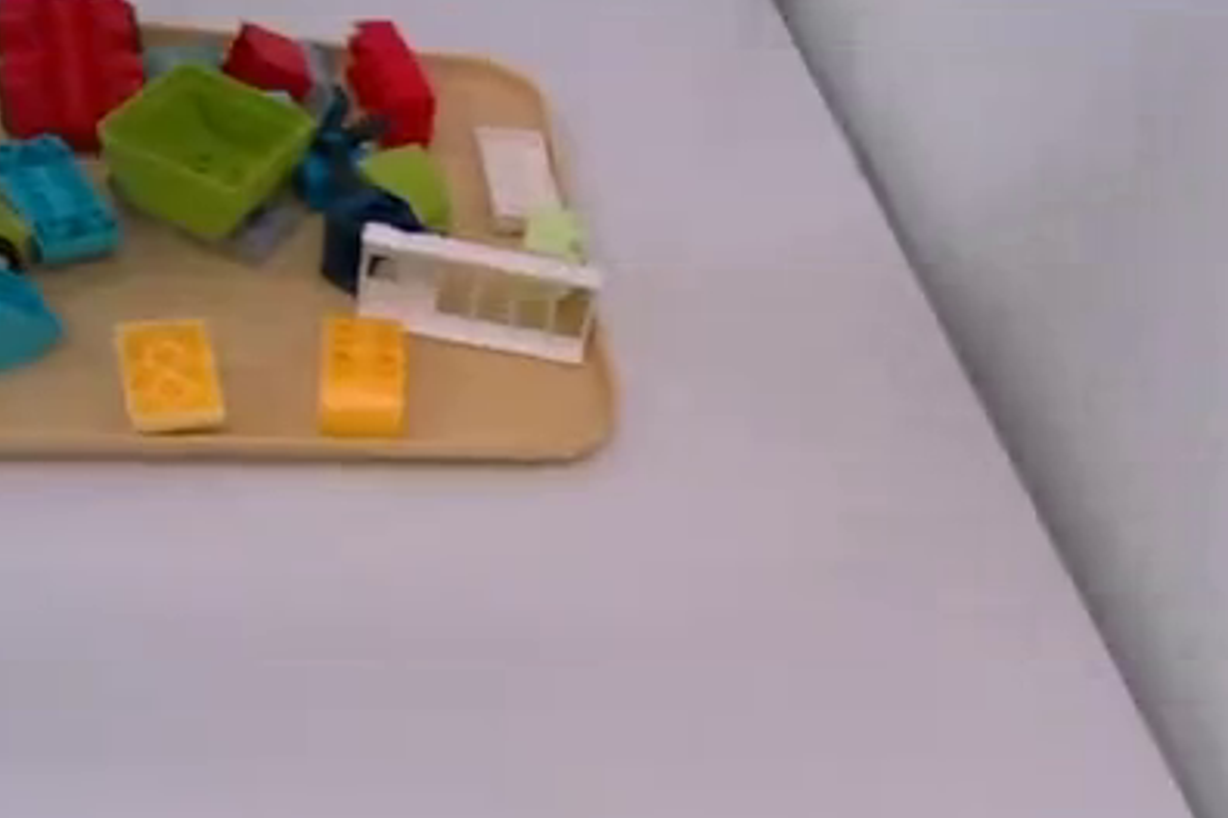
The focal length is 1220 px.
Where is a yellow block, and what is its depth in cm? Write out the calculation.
Location: (172, 388)
Endpoints: (122, 382), (214, 368)
Span in pixels = √((214 - 122)² + (382 - 368)²) = 93 px
Real span ≈ 3.2 cm
Depth = focal length · real span / span in pixels = 1220 · 3.2 / 93 = 42.0 cm
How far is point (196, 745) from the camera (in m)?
0.382
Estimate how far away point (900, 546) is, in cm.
50.0
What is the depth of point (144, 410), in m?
0.430
